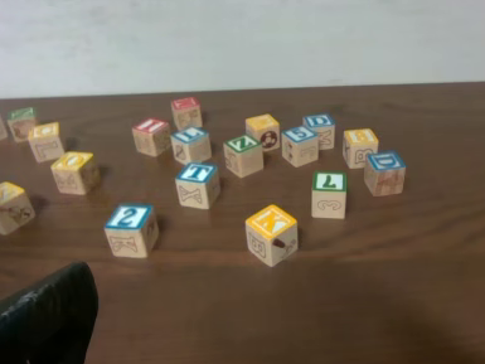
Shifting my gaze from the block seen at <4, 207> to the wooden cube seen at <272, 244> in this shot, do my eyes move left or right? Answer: right
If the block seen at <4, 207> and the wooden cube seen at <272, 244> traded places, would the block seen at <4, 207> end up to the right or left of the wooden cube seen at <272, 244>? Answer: right
